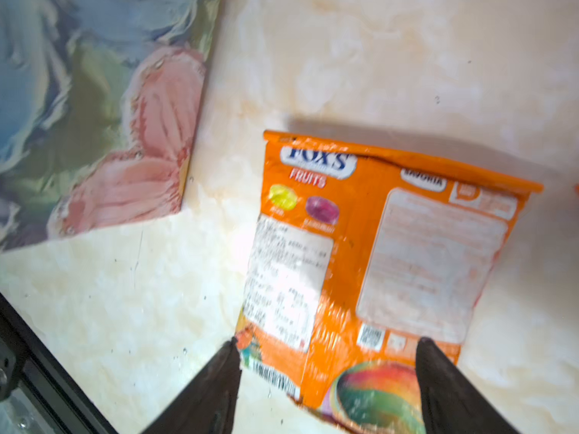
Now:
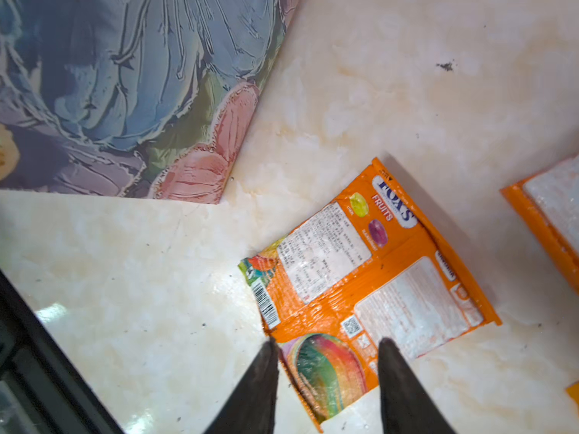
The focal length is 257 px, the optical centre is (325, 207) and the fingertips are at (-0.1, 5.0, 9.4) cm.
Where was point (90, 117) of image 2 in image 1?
out of view
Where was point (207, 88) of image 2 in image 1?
[90, 72]
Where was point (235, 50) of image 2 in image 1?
out of view
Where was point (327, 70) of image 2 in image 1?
[297, 6]
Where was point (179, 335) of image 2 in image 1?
[162, 359]
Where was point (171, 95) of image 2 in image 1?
[15, 96]
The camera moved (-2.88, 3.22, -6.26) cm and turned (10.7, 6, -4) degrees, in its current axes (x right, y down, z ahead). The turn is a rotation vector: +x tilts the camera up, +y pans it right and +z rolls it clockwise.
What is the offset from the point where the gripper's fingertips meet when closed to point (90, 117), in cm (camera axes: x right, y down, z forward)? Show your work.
Match in image 1: out of view, so can't triangulate
Depth by eye ≈ 12.1 cm
Right of the camera ≈ -11.1 cm
Down from the camera ≈ -4.0 cm
Offset = (right, down, depth) − fingertips = (-11.1, -4.0, 12.1) − (-0.1, 5.0, 9.4) = (-11.0, -9.0, 2.7) cm
Between the fingers? no
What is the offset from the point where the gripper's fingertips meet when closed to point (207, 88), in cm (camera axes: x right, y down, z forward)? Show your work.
Match in image 1: (90, 72)
Lens distortion: small
With the camera's turn undone = (90, 72) rotated by (-10.7, -6, 4) degrees = (68, 101)
Disparity in x = 68 − 207 = -139 px
Pixels from centre = 68 − 325 = -257 px
Depth = (focal length × move right − pixels from centre × move ahead) ÷ disparity = (257 × (-2.88) − (-257) × (-6.26)) ÷ (-139) = (-740.16 − 1608.82) ÷ (-139) = -2348.98 ÷ (-139) = 16.9 cm
Right of the camera ≈ -7.7 cm
Down from the camera ≈ -7.3 cm
Offset = (right, down, depth) − fingertips = (-7.7, -7.3, 16.9) − (-0.1, 5.0, 9.4) = (-7.6, -12.3, 7.5) cm
Between the fingers? no
